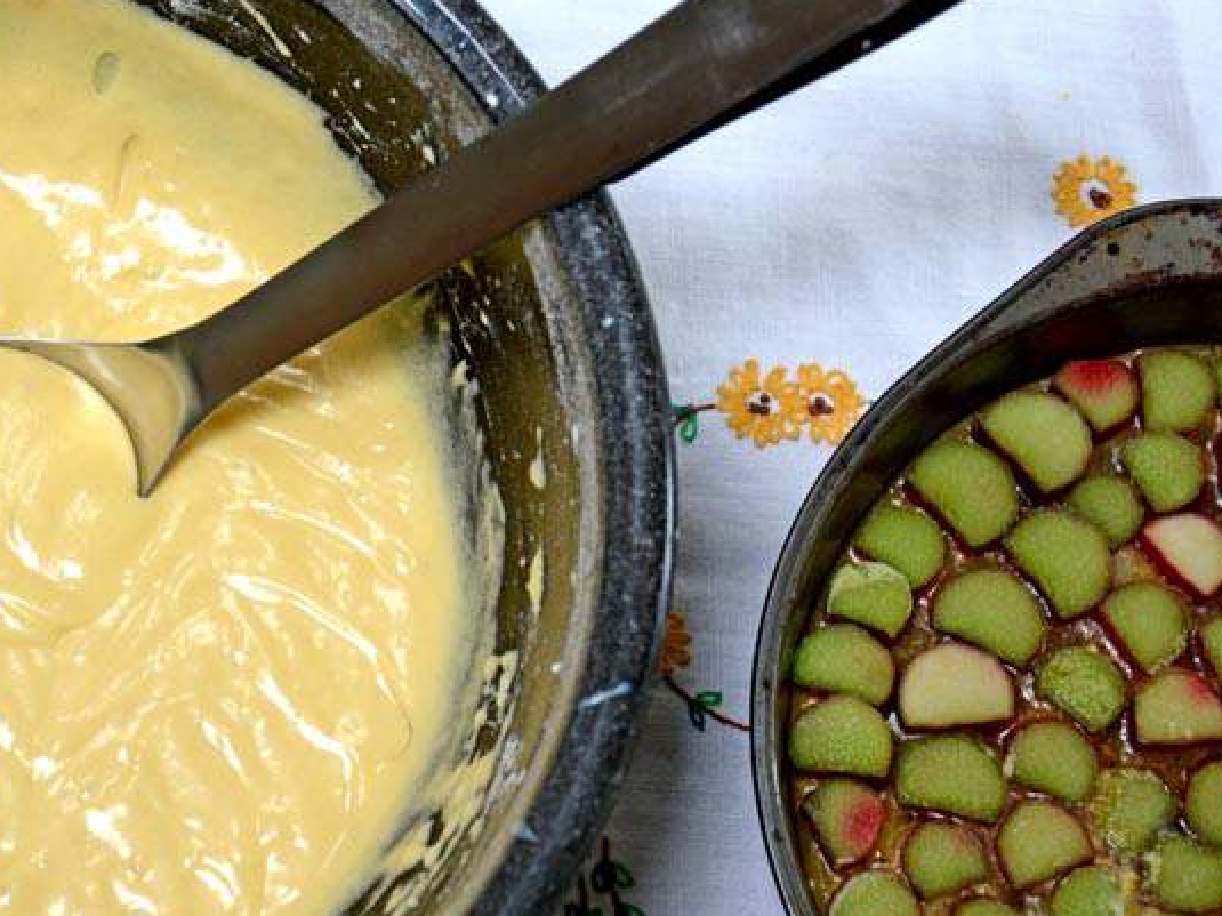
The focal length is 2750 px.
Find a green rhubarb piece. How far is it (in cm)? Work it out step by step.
Pixel: (967, 489)
Edge pixels: (926, 448), (1008, 528)
Apparent size = √((1008 − 926)² + (528 − 448)²) = 115 px
Physical size ≈ 2.5 cm
Distance = focal length × physical size ÷ apparent size = 2750 × 2.5 ÷ 115 = 59.8 cm
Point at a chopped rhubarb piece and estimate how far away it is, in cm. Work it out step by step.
Pixel: (953, 688)
Edge pixels: (898, 690), (1013, 688)
Apparent size = √((1013 − 898)² + (690 − 688)²) = 115 px
Physical size ≈ 2.5 cm
Distance = focal length × physical size ÷ apparent size = 2750 × 2.5 ÷ 115 = 59.8 cm
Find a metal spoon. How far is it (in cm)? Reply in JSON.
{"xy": [658, 92], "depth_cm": 47.7}
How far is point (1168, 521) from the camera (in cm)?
60.7
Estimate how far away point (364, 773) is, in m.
0.573
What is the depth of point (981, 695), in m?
0.592
